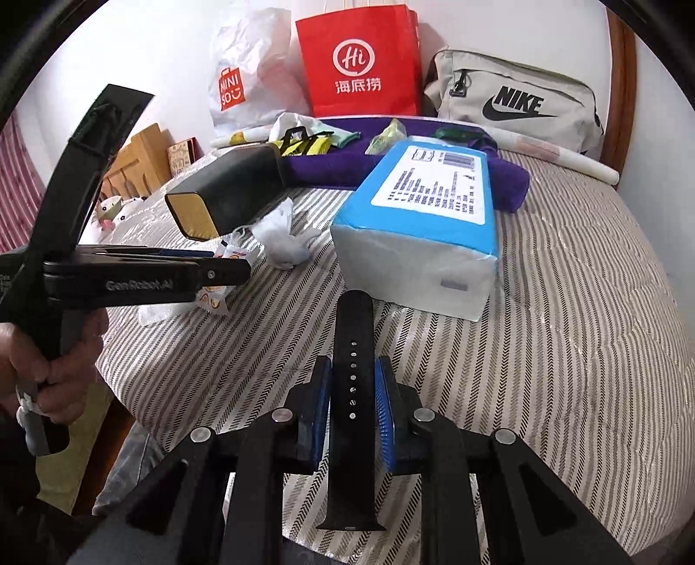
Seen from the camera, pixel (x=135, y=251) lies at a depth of 147 millimetres.
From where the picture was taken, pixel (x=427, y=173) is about 167 millimetres away.
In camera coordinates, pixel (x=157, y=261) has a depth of 98 millimetres.
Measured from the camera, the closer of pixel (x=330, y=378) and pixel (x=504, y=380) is pixel (x=330, y=378).
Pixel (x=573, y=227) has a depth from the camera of 213 millimetres.
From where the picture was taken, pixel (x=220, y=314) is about 183 millimetres away.
